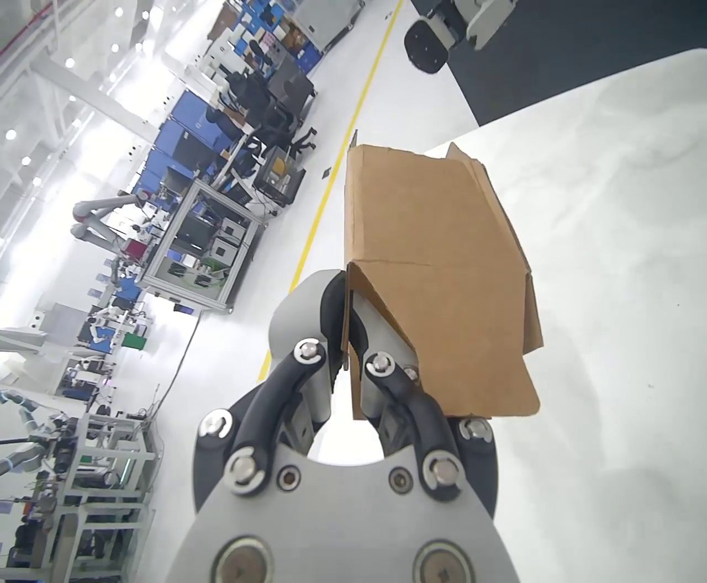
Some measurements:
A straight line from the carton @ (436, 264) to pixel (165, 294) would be 3.18m long.
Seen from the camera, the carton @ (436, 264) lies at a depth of 0.11m.
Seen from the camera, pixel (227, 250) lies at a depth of 2.90m.
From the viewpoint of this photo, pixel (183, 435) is 2.60m away.
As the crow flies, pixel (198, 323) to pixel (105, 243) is 1.42m.
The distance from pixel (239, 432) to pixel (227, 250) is 3.15m.
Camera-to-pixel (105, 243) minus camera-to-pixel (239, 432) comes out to 2.72m.
